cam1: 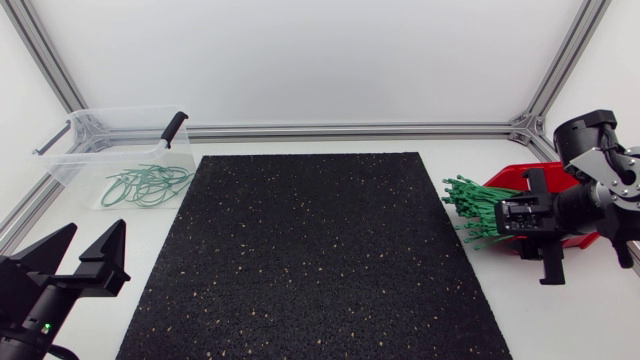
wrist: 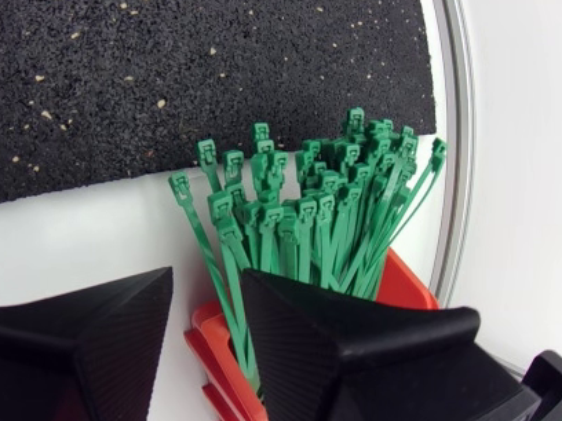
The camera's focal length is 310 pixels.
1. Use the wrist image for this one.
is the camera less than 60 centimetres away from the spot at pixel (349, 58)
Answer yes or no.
Yes
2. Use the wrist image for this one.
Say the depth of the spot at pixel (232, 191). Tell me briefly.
Approximately 13.2 centimetres.
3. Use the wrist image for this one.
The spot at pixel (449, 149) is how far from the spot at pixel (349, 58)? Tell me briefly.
roughly 27.4 centimetres
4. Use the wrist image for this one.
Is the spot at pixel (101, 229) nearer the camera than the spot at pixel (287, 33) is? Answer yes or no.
Yes
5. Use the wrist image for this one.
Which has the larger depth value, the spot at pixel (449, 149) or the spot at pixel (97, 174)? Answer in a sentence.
That would be the spot at pixel (449, 149).
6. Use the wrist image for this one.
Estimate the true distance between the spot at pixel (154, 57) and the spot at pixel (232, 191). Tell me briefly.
About 9.2 centimetres.
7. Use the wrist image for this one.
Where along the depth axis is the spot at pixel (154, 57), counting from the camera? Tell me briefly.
14.9 centimetres, roughly.
